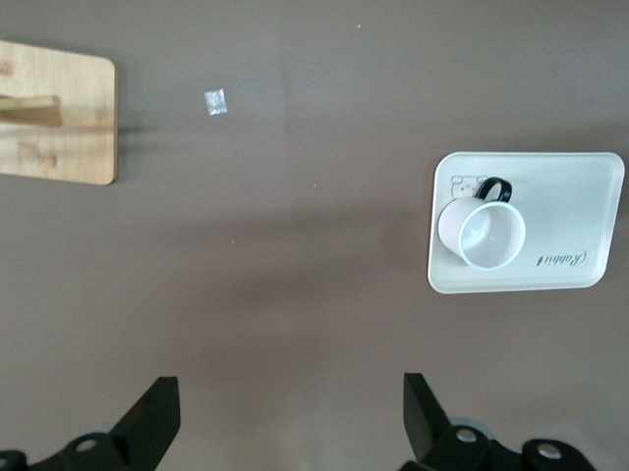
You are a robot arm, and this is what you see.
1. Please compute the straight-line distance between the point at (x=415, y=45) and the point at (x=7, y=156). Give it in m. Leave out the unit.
0.558
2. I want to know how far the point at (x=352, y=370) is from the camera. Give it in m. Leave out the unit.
0.626
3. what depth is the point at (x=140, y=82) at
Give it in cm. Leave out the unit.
49.2
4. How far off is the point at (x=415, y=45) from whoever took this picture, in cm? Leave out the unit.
51.7
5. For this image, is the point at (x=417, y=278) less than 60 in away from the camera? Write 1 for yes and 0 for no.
1
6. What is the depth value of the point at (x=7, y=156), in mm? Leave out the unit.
489
